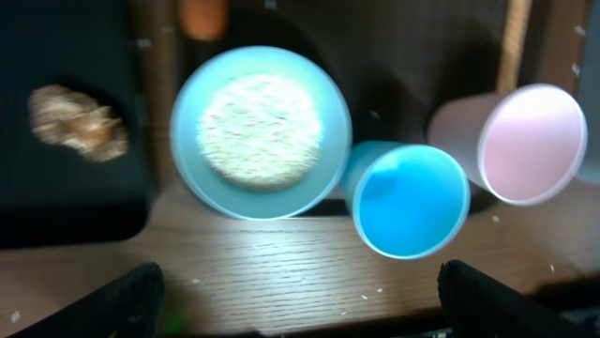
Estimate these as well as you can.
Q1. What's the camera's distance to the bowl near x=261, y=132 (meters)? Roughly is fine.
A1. 0.24m.

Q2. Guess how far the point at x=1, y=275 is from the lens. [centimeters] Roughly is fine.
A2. 26cm.

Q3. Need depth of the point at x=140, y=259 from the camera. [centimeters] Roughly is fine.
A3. 27cm.

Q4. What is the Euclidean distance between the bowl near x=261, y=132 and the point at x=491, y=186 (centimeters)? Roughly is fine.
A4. 17cm.

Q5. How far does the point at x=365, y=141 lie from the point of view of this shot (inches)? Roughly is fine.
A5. 10in.

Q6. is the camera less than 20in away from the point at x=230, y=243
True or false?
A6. True.

